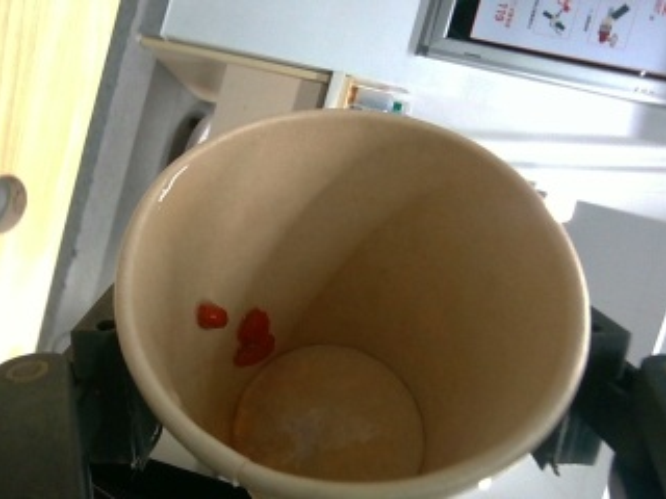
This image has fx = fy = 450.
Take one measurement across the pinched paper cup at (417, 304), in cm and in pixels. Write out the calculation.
Actual size ~ 7.1 cm
Endpoints: (115, 304), (587, 304)
Size in pixels = 587 - 115 = 472 px
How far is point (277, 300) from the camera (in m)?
0.138
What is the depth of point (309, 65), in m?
1.434
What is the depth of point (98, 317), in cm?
7.8
